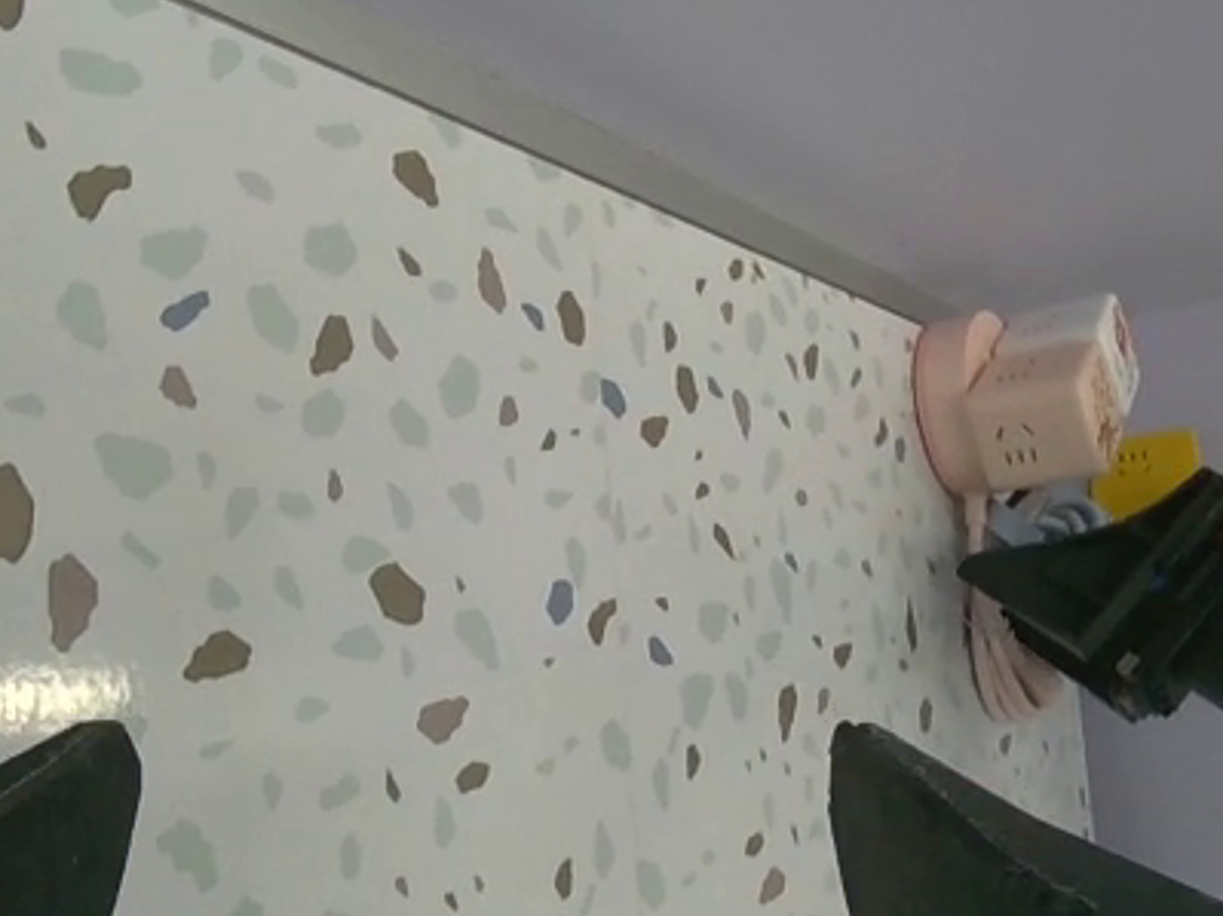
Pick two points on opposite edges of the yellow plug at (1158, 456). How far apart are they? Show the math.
Physical size ≈ 7.0 cm
Edge pixels: (1103, 505), (1191, 429)
Size in pixels = √((1191 - 1103)² + (505 - 429)²) = 116 px
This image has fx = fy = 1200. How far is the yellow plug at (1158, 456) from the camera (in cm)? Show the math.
Depth = focal length · physical size / size in pixels = 1200 · 7.0 / 116 = 72.4 cm
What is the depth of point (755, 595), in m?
0.483
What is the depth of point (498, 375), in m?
0.379
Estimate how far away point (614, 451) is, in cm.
42.1
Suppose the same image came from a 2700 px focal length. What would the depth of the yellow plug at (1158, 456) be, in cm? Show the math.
Depth = focal length · physical size / size in pixels = 2700 · 7.0 / 116 = 162.9 cm
